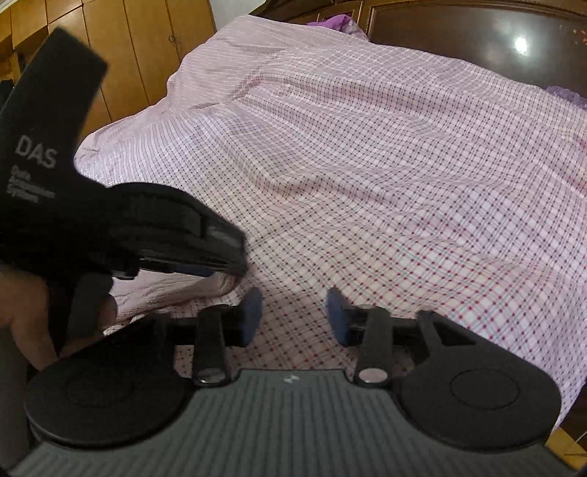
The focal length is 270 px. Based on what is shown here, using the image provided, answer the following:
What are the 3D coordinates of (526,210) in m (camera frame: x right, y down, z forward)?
(0.179, -0.020, 0.157)

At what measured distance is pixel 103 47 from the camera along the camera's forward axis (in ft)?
5.36

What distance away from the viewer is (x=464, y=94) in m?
0.25

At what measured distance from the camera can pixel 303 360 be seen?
0.14 m

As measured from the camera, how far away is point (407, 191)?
221 millimetres

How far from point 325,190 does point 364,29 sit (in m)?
0.77

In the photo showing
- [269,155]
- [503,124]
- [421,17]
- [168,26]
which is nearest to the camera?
[503,124]

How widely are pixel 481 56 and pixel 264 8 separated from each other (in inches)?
51.34

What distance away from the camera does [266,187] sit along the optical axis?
0.30m

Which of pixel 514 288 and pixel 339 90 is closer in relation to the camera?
pixel 514 288

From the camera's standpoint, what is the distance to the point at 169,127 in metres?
0.43

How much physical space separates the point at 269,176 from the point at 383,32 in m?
0.69

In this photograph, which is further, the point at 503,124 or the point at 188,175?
the point at 188,175

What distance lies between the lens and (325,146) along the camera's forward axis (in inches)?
12.22

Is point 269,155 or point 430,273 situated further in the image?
point 269,155

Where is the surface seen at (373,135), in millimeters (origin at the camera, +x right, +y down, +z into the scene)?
(87, -112, 287)

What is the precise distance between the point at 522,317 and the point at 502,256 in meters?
0.06

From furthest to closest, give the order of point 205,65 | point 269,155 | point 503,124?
point 205,65
point 269,155
point 503,124

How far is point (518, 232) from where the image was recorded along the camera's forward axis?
0.506 feet

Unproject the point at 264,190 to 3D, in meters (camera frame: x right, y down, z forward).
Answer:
(-0.035, -0.049, 0.297)

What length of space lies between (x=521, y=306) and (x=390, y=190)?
149mm

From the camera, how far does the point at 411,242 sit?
18.3 cm

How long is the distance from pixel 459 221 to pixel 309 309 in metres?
0.13
